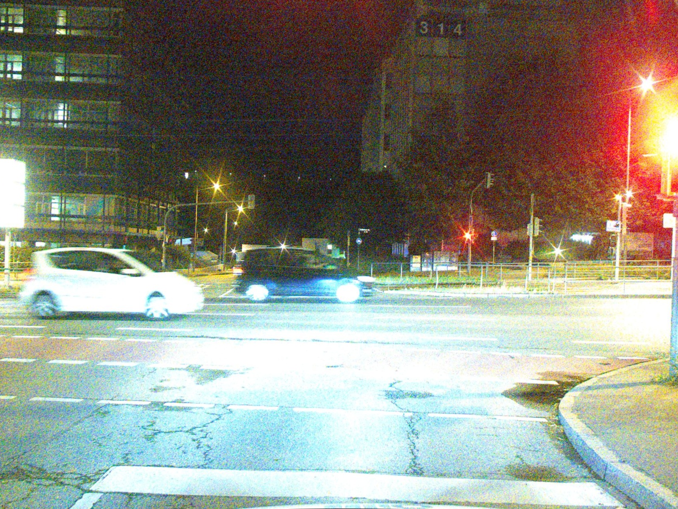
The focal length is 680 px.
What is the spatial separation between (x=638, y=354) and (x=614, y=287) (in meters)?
17.5

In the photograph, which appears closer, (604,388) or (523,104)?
(604,388)

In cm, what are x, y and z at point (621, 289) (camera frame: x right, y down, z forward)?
(1086, 130, 2624)

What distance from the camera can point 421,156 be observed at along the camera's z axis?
54494 millimetres

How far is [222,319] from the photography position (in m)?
15.8

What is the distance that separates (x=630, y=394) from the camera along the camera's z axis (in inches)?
309

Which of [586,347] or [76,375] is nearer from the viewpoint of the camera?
[76,375]

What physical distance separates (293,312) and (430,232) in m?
34.5

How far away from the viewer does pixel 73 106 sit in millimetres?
59635

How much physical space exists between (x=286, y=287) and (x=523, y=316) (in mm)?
7262

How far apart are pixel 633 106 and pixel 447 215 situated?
52.3 ft

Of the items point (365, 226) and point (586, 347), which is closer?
point (586, 347)

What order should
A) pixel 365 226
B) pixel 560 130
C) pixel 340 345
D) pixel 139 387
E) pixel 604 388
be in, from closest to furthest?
pixel 139 387 < pixel 604 388 < pixel 340 345 < pixel 560 130 < pixel 365 226

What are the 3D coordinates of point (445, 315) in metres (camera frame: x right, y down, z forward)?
(2.76, 1.49, 17.59)

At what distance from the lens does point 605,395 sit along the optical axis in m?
7.85

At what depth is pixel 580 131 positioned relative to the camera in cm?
5057

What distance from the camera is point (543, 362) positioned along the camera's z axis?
1062 cm

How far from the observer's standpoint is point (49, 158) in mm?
58929

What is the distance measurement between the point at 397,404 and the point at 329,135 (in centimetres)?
2465

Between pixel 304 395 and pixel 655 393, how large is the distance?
4057 mm

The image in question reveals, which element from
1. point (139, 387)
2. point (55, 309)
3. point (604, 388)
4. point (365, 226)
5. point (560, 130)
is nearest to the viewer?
point (139, 387)

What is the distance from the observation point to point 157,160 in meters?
72.1

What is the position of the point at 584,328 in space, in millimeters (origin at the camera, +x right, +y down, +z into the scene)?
(5524, 1588, 15369)
